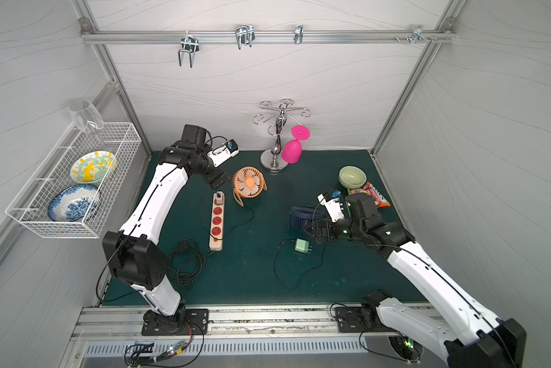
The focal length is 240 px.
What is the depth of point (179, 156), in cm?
56.4
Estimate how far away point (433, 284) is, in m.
0.46
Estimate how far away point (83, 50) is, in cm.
80.1
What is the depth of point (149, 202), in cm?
49.2
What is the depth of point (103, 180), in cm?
61.8
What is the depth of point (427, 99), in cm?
91.3
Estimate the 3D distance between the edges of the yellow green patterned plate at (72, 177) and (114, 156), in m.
0.12
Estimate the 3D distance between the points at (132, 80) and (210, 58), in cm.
34.0
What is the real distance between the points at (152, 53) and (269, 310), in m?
1.00
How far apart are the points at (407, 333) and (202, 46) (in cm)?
105.2
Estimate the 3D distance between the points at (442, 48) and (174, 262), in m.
1.24
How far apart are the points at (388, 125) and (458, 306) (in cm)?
88.2
